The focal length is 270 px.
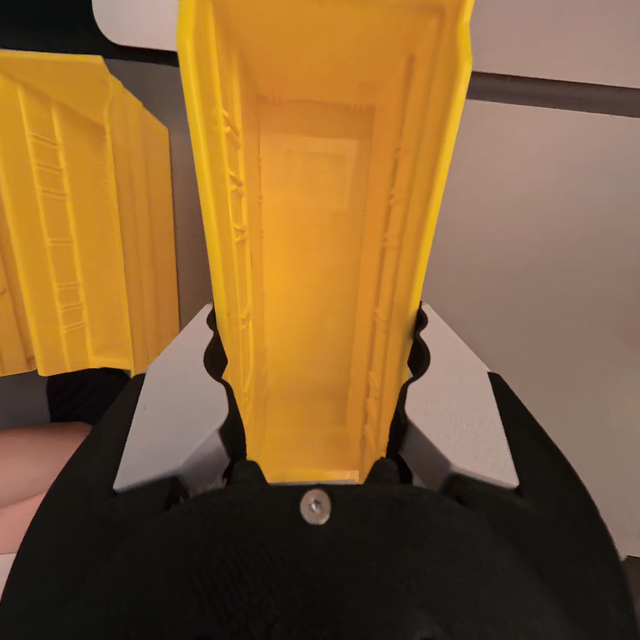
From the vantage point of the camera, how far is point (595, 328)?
1.068 feet

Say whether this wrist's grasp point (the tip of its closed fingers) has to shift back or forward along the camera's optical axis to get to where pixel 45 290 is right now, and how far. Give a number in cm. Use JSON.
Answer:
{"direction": "forward", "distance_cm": 12.0}

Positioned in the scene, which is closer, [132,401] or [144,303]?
[132,401]

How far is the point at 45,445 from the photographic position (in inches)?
12.85

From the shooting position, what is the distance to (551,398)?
1.153ft

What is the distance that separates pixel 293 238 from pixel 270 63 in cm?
9.5

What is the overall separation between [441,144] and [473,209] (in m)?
0.240

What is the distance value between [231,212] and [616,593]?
0.158 meters

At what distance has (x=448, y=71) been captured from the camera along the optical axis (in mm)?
104

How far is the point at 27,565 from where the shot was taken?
46 millimetres

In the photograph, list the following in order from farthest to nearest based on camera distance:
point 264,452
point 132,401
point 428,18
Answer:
1. point 264,452
2. point 428,18
3. point 132,401

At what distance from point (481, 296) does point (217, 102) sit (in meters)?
0.327

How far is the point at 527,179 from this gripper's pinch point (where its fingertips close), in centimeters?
30.1

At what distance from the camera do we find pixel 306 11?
11.5 centimetres

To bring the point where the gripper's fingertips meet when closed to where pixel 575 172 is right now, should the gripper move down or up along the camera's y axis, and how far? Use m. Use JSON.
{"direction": "up", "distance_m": 0.144}

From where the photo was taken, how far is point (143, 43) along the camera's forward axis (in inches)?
11.13

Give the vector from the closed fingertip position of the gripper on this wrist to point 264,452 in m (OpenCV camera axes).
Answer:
(-0.044, 0.123, 0.069)

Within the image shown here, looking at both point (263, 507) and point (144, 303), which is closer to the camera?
point (263, 507)

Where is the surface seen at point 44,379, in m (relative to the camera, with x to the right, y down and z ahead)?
(-0.411, 0.089, 0.401)

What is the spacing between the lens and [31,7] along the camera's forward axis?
0.933 ft

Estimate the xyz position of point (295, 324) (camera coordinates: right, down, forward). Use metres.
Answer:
(-0.020, 0.004, 0.224)

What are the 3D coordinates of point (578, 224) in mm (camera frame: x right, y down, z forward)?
(288, -106, 299)

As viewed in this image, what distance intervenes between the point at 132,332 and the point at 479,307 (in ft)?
1.266

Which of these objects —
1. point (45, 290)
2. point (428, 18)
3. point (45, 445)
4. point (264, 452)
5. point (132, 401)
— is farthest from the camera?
point (45, 445)

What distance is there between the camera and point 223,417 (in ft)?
0.234

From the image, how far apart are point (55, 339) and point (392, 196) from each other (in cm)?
36.3
